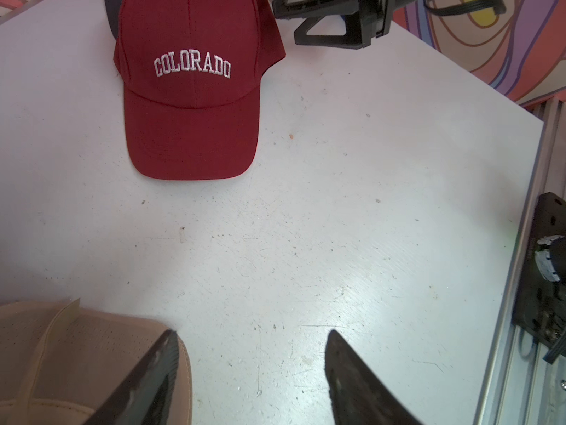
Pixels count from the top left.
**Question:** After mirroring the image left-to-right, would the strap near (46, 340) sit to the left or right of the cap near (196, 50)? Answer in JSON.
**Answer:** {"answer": "right"}

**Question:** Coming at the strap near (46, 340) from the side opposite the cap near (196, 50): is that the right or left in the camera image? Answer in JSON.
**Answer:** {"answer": "left"}

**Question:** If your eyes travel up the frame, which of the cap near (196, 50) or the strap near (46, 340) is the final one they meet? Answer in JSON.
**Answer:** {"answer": "the cap"}

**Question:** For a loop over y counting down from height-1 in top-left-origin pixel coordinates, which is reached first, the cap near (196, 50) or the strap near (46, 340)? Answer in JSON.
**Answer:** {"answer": "the strap"}

